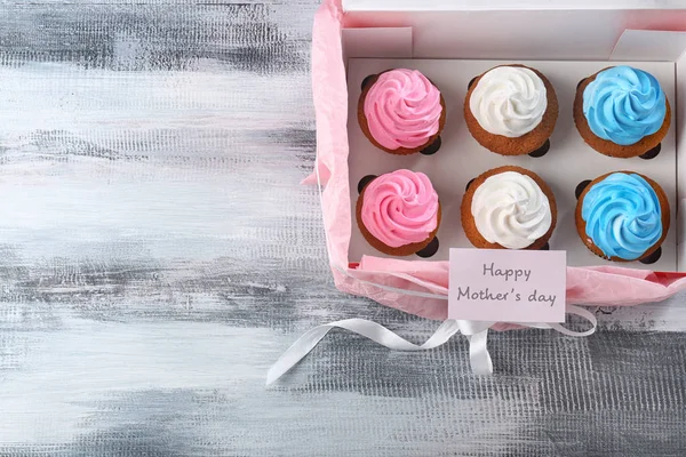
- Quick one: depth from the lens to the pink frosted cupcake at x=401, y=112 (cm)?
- 74.0 cm.
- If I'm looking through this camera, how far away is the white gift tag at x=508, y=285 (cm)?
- 69.8 cm.
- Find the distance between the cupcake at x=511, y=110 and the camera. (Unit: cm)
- 73.4 cm.
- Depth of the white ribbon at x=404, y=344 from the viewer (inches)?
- 30.6 in.
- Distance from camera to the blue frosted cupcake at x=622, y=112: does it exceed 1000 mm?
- No.
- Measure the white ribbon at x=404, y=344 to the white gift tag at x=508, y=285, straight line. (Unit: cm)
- 11.4 cm.
